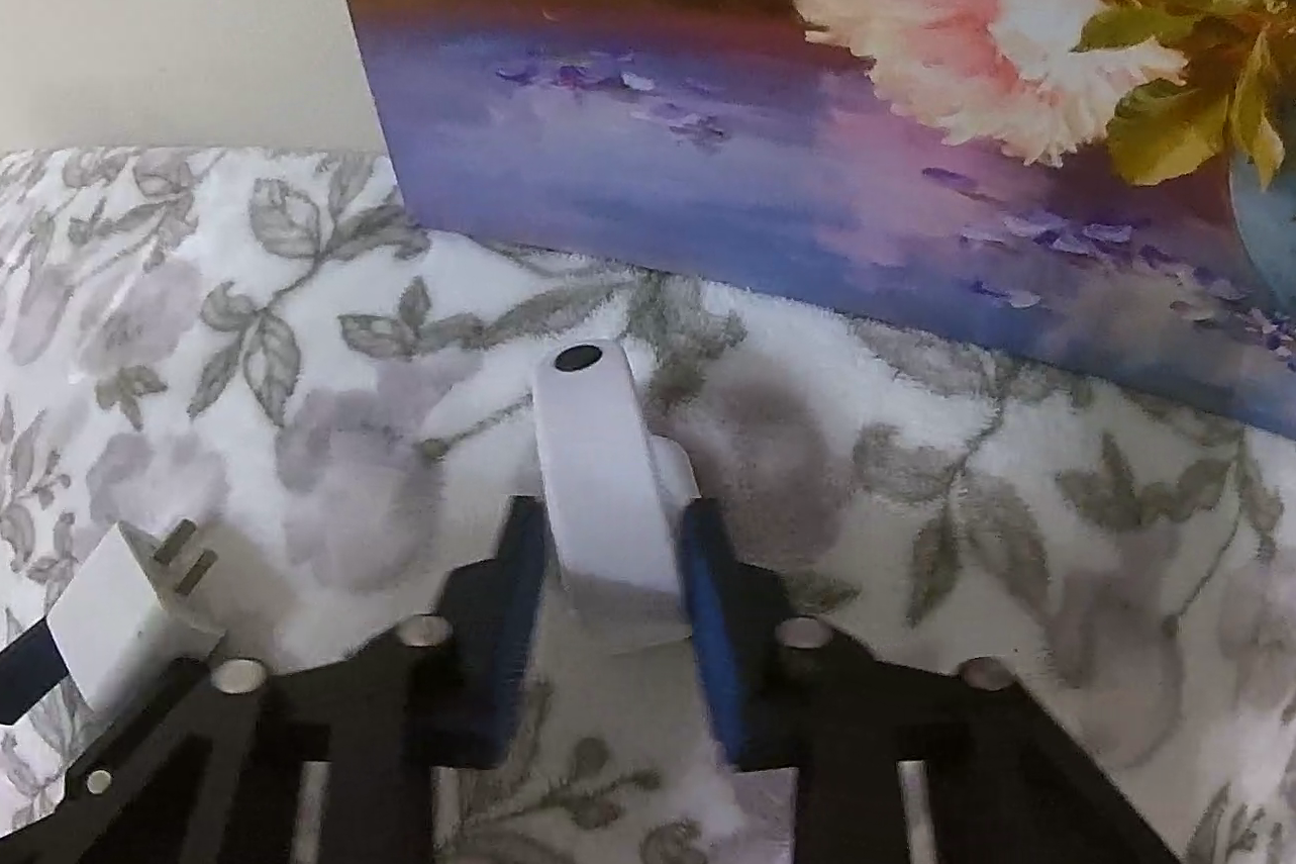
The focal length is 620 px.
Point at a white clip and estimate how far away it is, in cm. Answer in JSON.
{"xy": [620, 484], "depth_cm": 10.4}
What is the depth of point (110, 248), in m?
0.21
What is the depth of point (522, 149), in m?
0.16
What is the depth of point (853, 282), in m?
0.15
